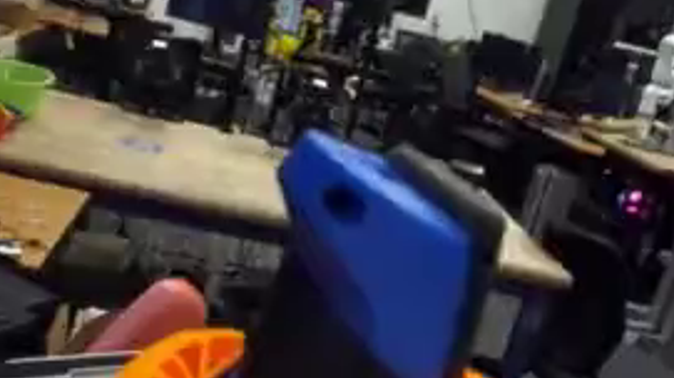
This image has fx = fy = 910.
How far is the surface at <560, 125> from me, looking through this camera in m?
Somewhere near 4.53 m.

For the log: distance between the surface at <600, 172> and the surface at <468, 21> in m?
Roughly 2.62 m in a straight line.

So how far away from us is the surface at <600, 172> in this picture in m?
The depth is 4.14 m.

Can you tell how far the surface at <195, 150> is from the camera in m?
It's about 2.86 m away.

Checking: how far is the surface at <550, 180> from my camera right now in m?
Roughly 3.81 m.

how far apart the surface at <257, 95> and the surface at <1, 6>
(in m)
~1.20 m

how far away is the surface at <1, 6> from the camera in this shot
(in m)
It's about 4.06 m away.

